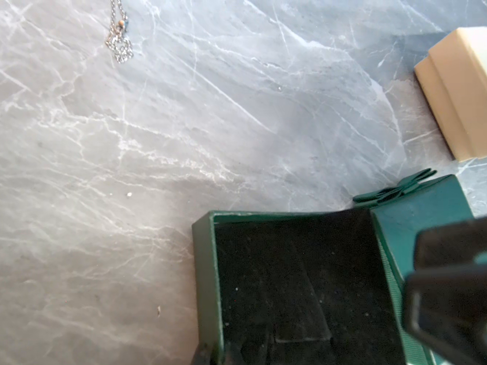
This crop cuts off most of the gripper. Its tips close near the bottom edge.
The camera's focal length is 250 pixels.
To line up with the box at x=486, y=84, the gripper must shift right.
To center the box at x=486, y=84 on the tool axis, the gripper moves 186 mm right and 87 mm up.
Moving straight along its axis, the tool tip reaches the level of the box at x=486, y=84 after 128 mm.
